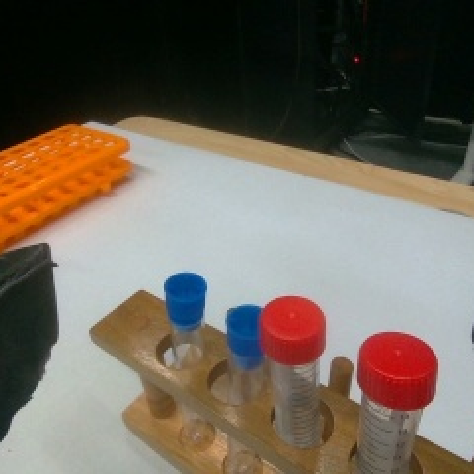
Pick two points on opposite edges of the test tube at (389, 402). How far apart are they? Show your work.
Actual size ≈ 1.8 cm
Endpoints: (361, 402), (426, 403)
Size in the image = √((426 − 361)² + (403 − 402)²) = 65 px
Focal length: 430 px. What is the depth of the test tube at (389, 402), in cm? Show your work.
Distance = focal length × actual size / size in the image = 430 × 1.8 / 65 = 11.9 cm
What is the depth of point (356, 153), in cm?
192.5
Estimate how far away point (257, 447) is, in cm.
15.1
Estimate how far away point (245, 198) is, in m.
0.46
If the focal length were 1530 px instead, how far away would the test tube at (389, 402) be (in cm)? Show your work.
Distance = focal length × actual size / size in the image = 1530 × 1.8 / 65 = 42.4 cm
